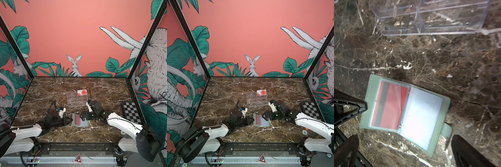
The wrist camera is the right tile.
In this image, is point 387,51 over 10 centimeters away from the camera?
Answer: Yes.
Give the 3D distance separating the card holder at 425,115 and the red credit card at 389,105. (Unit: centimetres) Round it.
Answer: 7
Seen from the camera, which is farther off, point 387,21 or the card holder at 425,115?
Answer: point 387,21
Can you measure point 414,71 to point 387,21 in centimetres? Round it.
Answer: 14
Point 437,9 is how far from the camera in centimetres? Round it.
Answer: 19
